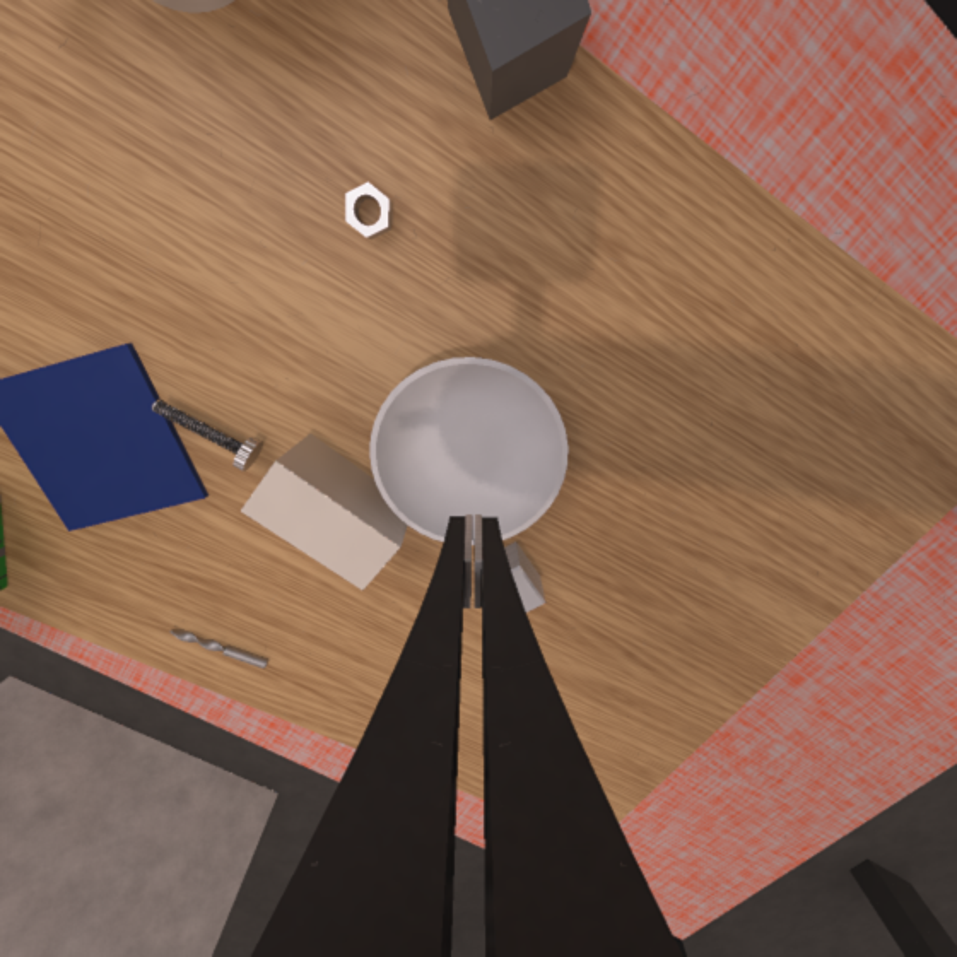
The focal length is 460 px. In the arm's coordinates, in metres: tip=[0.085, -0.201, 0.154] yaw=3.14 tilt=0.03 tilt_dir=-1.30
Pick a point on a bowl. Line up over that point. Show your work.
Bowl: pixel (469, 446)
Spot straight below the gripper: (476, 438)
Error right in the image ≈ -0.004 m
Error up in the image ≈ -0.005 m
Image right, in the arm's axes = (cos(yaw), sin(yaw)) = (cos(3.14), sin(3.14)) = (-1.000, 0.002)
Image up, in the arm's axes = (-sin(yaw), cos(yaw)) = (-0.002, -1.000)
Move = error right · image right + error up · image up = -0.004 · (-1.000, 0.002) + (-0.005) · (-0.002, -1.000) = (0.004, 0.005) m
Goal = tip + move = (0.085, -0.201) + (0.004, 0.005) = (0.089, -0.196) m
Length of the move = √(0.004² + 0.005²) = 0.006 m
Lined up before moving (within 0.02 m)? 0.006 < 0.02, so yes
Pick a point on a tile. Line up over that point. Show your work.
Tile: pixel (98, 438)
Spot straight below the gripper: (476, 438)
Error right in the image ≈ -0.211 m
Error up in the image ≈ -0.003 m
Image right, in the arm's axes = (cos(yaw), sin(yaw)) = (cos(3.14), sin(3.14)) = (-1.000, 0.002)
Image up, in the arm's axes = (-sin(yaw), cos(yaw)) = (-0.002, -1.000)
Move = error right · image right + error up · image up = -0.211 · (-1.000, 0.002) + (-0.003) · (-0.002, -1.000) = (0.211, 0.003) m
Goal = tip + move = (0.085, -0.201) + (0.211, 0.003) = (0.296, -0.198) m
Length of the move = √(0.211² + 0.003²) = 0.211 m
Lined up before moving (within 0.02 m)? 0.211 ≥ 0.02, so no
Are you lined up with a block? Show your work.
Block: pixel (328, 511)
Spot straight below the gripper: (476, 438)
Error right in the image ≈ -0.072 m
Error up in the image ≈ -0.025 m
Image right, in the arm's axes = (cos(yaw), sin(yaw)) = (cos(3.14), sin(3.14)) = (-1.000, 0.002)
Image up, in the arm's axes = (-sin(yaw), cos(yaw)) = (-0.002, -1.000)
Move = error right · image right + error up · image up = -0.072 · (-1.000, 0.002) + (-0.025) · (-0.002, -1.000) = (0.072, 0.025) m
Goal = tip + move = (0.085, -0.201) + (0.072, 0.025) = (0.157, -0.176) m
Length of the move = √(0.072² + 0.025²) = 0.076 m
Lined up (within 0.02 m)? 0.076 ≥ 0.02, so no
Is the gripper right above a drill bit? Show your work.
Drill bit: pixel (224, 650)
Spot straight below the gripper: (476, 438)
Error right in the image ≈ -0.167 m
Error up in the image ≈ -0.150 m
Image right, in the arm's axes = (cos(yaw), sin(yaw)) = (cos(3.14), sin(3.14)) = (-1.000, 0.002)
Image up, in the arm's axes = (-sin(yaw), cos(yaw)) = (-0.002, -1.000)
Move = error right · image right + error up · image up = -0.167 · (-1.000, 0.002) + (-0.150) · (-0.002, -1.000) = (0.167, 0.150) m
Goal = tip + move = (0.085, -0.201) + (0.167, 0.150) = (0.252, -0.051) m
Length of the move = √(0.167² + 0.150²) = 0.224 m
Lined up (within 0.02 m)? 0.224 ≥ 0.02, so no
